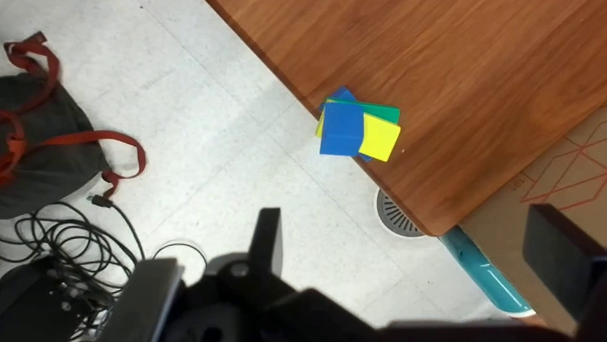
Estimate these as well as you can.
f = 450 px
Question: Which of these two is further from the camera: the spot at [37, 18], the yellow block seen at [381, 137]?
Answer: The spot at [37, 18] is further away.

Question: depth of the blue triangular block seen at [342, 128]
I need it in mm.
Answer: Approximately 330 mm.

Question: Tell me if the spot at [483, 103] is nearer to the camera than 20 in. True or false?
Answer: true

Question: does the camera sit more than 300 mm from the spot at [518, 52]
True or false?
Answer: true

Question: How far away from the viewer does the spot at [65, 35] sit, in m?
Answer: Somewhere near 1.080 m.

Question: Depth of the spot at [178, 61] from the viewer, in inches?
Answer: I'd estimate 43.9 in.

